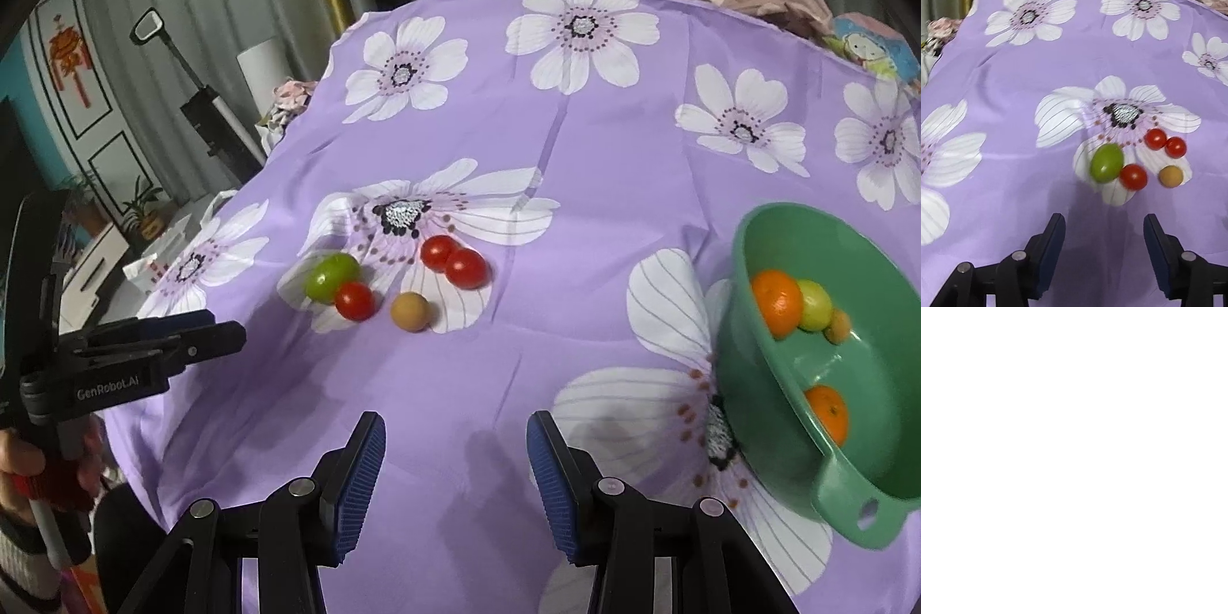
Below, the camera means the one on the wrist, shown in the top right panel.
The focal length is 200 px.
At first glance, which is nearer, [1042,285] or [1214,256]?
[1042,285]

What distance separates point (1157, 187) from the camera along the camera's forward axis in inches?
7.73

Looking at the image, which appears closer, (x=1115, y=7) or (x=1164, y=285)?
(x=1164, y=285)

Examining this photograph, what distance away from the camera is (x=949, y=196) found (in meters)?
0.17

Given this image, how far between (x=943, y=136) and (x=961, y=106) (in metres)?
0.06

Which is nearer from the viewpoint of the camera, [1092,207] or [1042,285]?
[1042,285]

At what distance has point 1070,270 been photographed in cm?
13.9

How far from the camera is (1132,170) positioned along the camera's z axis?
0.608ft

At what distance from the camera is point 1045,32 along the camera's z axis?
44.3cm

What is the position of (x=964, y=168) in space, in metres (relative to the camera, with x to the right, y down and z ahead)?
(-0.126, 0.014, 0.196)

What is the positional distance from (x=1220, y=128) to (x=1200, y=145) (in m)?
0.06

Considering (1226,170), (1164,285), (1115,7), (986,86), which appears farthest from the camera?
(1115,7)

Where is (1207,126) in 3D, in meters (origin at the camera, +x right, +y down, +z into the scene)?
(0.195, -0.045, 0.238)

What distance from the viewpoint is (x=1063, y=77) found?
32.5 centimetres

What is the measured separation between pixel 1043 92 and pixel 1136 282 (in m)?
0.27

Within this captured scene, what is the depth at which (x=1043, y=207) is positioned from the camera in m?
0.17

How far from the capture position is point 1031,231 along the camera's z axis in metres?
0.15

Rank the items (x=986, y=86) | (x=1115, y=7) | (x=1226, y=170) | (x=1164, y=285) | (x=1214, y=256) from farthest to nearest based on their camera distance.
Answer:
(x=1115, y=7), (x=986, y=86), (x=1226, y=170), (x=1214, y=256), (x=1164, y=285)

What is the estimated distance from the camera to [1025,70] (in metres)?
0.33

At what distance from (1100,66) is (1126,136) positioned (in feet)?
0.64

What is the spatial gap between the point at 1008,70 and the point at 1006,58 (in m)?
0.06

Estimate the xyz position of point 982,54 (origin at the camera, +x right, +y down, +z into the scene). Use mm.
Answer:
(-222, -229, 377)

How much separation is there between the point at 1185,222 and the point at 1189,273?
0.13 metres
